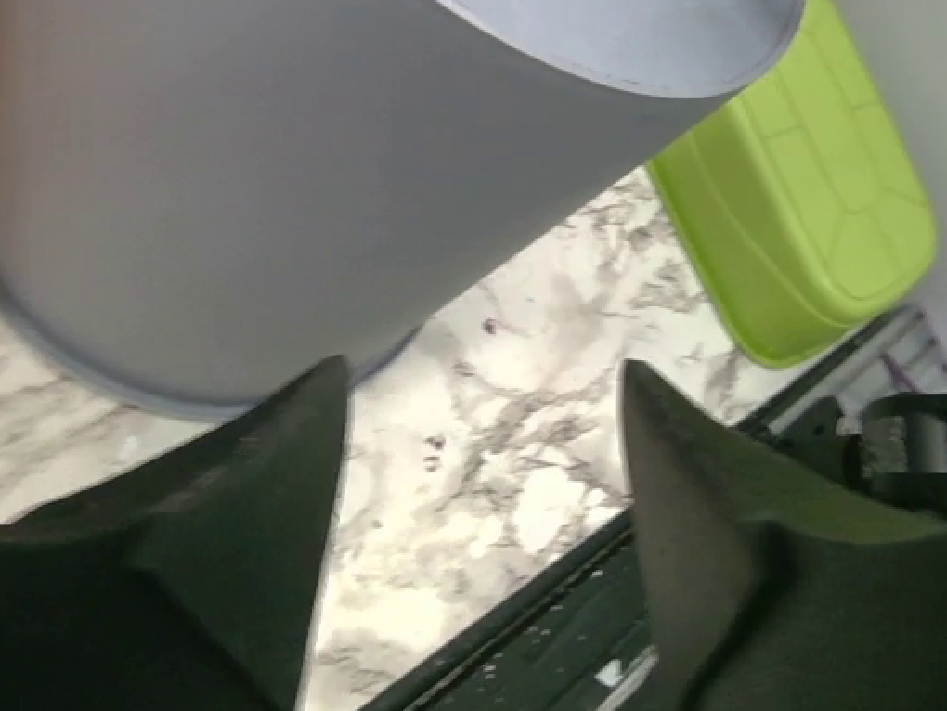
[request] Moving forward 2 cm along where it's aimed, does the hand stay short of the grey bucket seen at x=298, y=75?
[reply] Yes
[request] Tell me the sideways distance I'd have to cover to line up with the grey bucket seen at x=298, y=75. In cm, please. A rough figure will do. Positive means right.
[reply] -4
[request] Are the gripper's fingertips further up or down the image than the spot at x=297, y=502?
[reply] Up
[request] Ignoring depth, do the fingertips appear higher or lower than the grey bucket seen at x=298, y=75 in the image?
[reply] Lower
